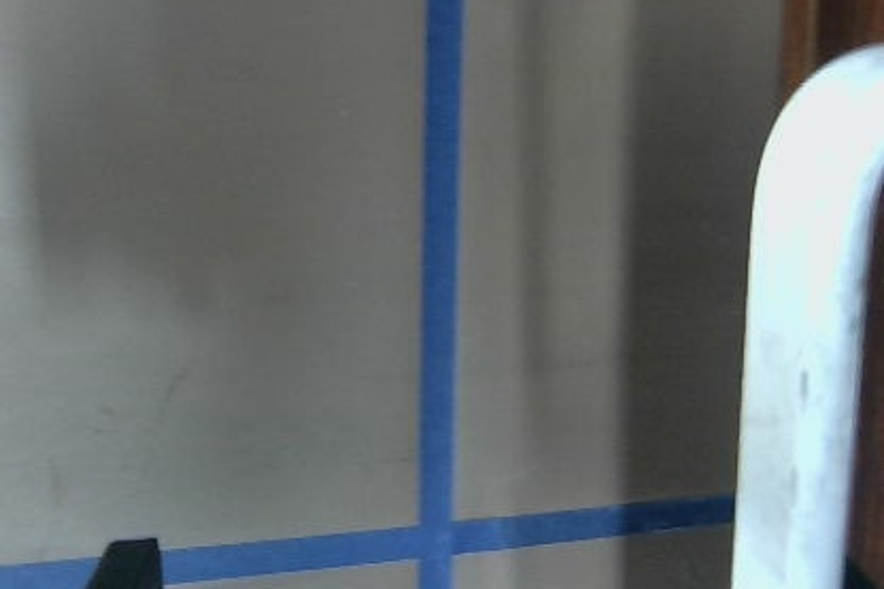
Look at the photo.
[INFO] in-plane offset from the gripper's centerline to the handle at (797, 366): 4.5 cm right, 3.7 cm up
